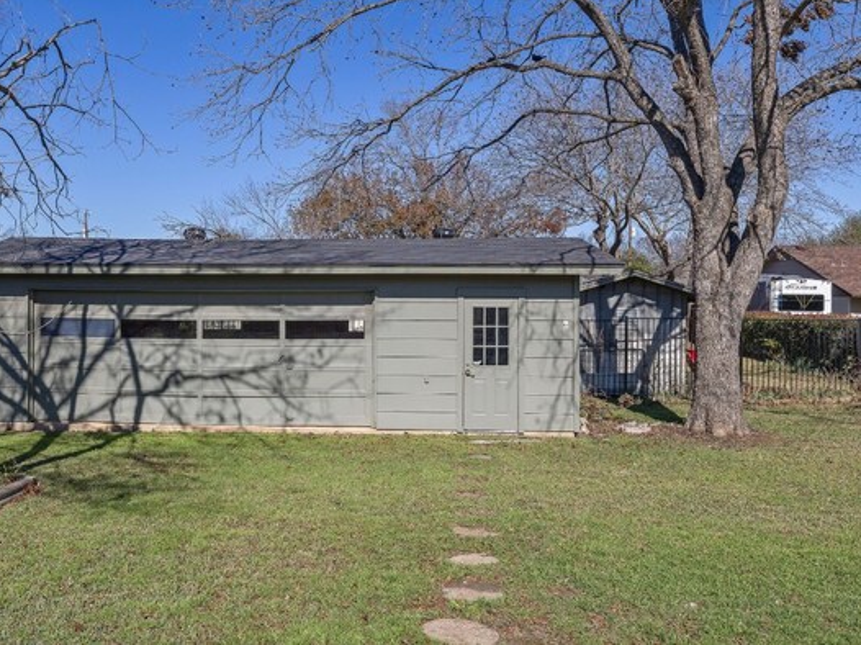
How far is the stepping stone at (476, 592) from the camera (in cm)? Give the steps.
Edges: (442, 592), (503, 596)
True size ≈ 38.7 cm
Size in the image = sqrt((503 - 442)^2 + (596 - 592)^2) = 61 px
Focal length ≈ 860 px
Depth = focal length * true size / size in the image = 860 * 38.7 / 61 = 545.6 cm
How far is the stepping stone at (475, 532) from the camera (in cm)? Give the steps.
Edges: (452, 530), (498, 534)
True size ≈ 37.3 cm
Size in the image = sqrt((498 - 452)^2 + (534 - 530)^2) = 46 px
Depth = focal length * true size / size in the image = 860 * 37.3 / 46 = 697.3 cm
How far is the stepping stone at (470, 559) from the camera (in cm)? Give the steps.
Edges: (449, 559), (497, 559)
True size ≈ 34.9 cm
Size in the image = 497 - 449 = 48 px
Depth = focal length * true size / size in the image = 860 * 34.9 / 48 = 625.3 cm
